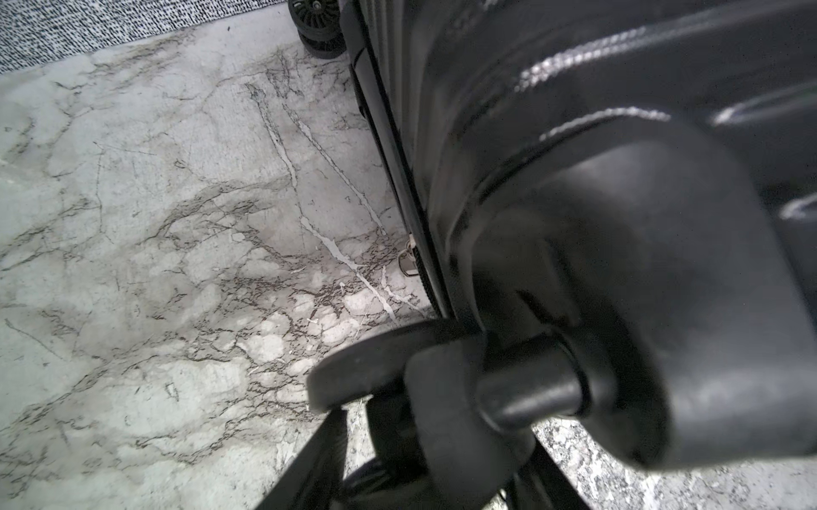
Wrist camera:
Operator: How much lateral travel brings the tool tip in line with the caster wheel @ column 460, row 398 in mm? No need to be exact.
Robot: 9mm to the right
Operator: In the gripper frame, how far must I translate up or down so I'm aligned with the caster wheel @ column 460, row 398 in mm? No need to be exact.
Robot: 38mm up
